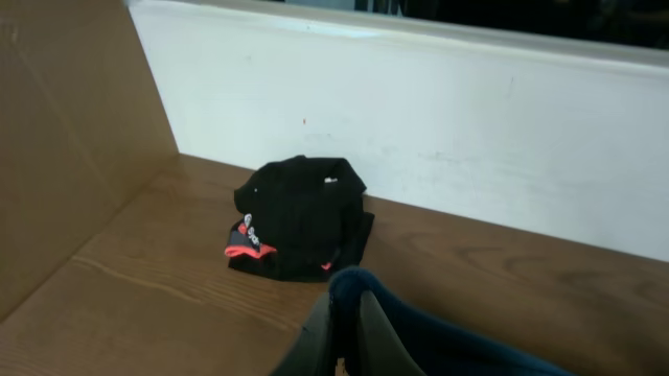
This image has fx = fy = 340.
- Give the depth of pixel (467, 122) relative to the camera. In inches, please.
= 24.1
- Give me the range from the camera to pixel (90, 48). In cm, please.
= 59.1
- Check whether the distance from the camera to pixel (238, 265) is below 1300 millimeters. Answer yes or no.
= yes
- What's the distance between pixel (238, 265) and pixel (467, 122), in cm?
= 49.2
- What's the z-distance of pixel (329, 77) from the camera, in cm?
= 63.1
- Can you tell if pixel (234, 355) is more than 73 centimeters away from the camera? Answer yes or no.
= no
